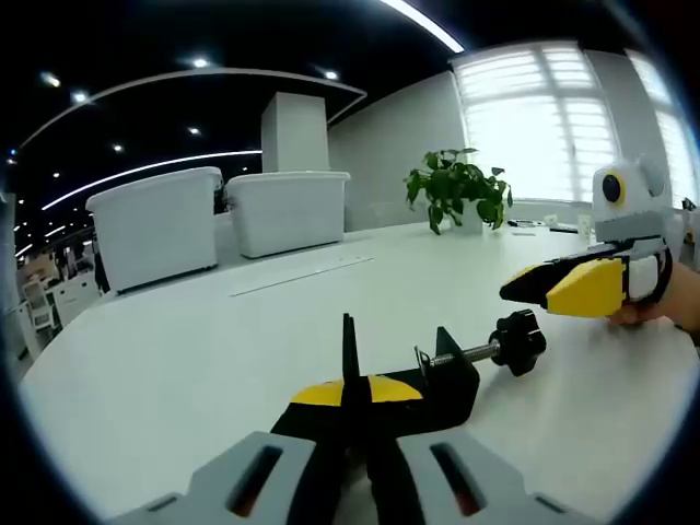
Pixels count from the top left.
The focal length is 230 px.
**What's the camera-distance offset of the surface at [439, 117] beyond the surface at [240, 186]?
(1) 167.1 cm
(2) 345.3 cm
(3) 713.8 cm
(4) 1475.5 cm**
1

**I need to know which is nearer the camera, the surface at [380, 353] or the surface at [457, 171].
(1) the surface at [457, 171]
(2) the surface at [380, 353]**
2

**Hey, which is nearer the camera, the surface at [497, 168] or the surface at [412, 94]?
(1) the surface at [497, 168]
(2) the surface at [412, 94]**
1

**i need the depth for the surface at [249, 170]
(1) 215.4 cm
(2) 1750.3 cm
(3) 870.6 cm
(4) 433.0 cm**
4

